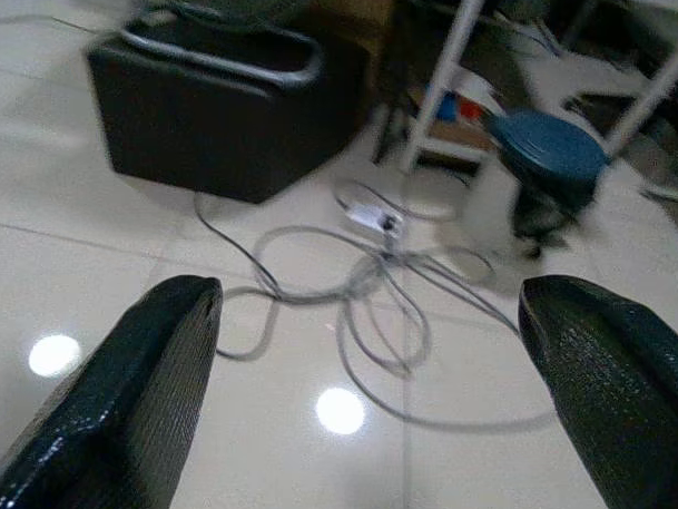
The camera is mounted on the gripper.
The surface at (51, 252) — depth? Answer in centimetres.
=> about 89.1cm
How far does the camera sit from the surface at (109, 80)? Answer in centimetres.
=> about 88.8cm
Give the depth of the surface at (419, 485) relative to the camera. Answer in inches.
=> about 29.3in
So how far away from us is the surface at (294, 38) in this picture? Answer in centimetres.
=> about 95.9cm
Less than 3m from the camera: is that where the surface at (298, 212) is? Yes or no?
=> yes
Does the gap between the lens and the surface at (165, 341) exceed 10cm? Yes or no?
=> no
